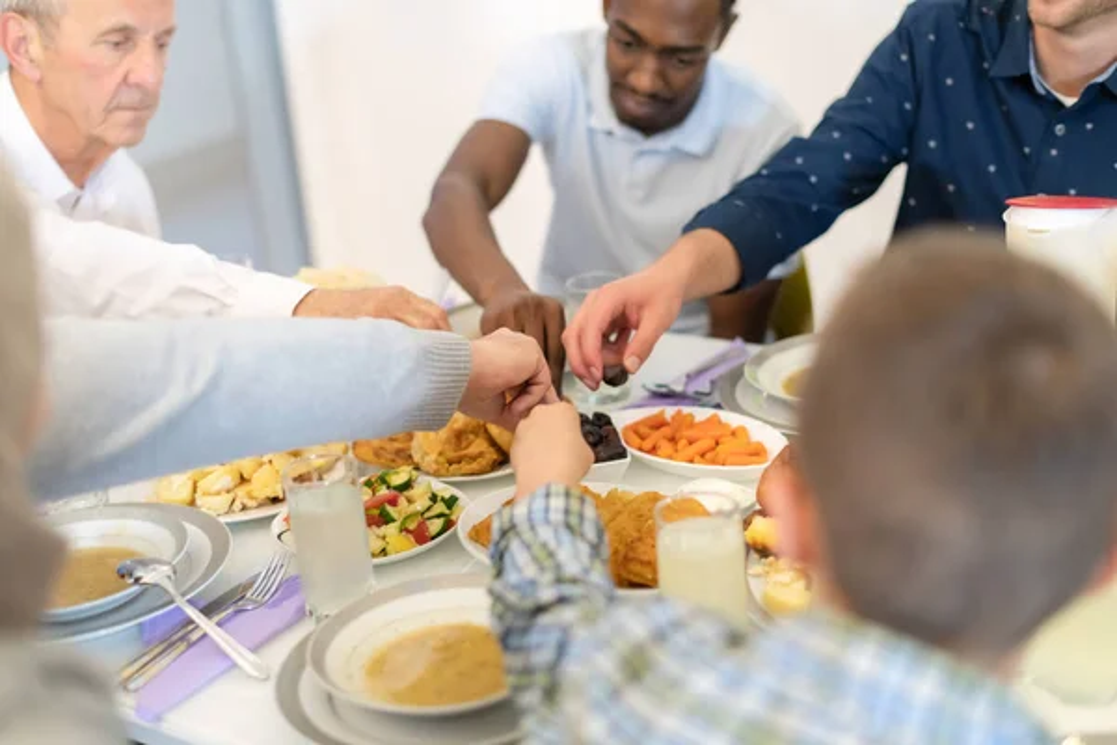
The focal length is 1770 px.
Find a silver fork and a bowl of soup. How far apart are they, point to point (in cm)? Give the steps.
Silver fork: at (196, 634), depth ≈ 183.5 cm
Bowl of soup: at (414, 650), depth ≈ 174.0 cm
Difference in the image plane ≈ 23.4 cm
Depth difference = 183.5 − 174.0 = 9.5 cm
Straight-line distance = √(difference in the image plane² + depth difference²) = √(23.4² + 9.5²) = 25.3 cm
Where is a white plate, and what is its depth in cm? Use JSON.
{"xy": [380, 725], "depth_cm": 165.2}
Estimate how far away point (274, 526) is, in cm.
203.5
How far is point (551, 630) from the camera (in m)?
1.455
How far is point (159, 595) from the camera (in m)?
1.886
